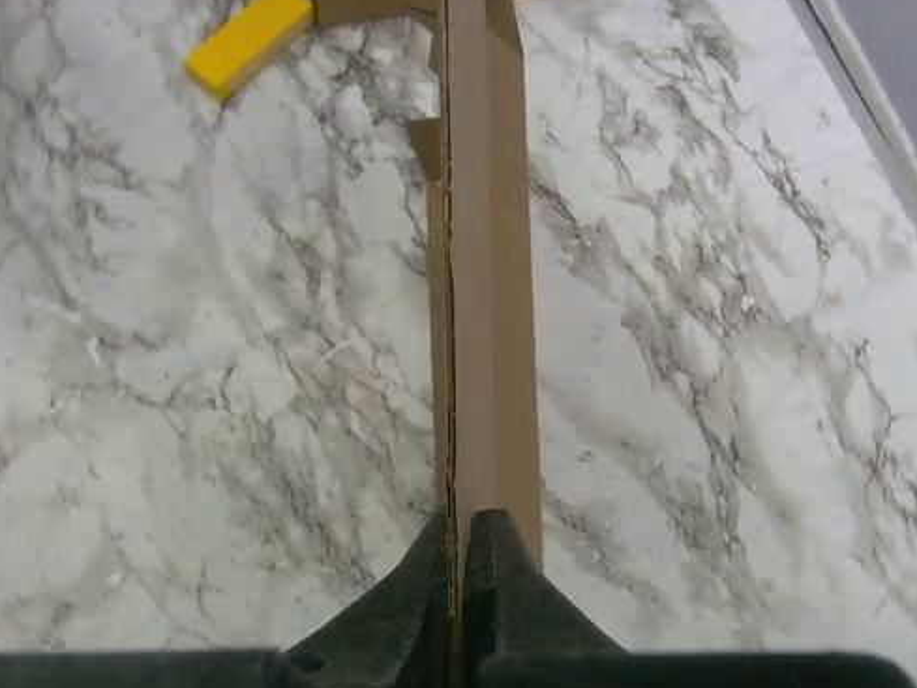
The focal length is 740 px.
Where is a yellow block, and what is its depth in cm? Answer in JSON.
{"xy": [278, 15], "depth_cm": 46.4}
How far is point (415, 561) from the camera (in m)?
0.111
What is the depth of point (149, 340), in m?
0.418
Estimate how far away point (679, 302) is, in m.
0.468
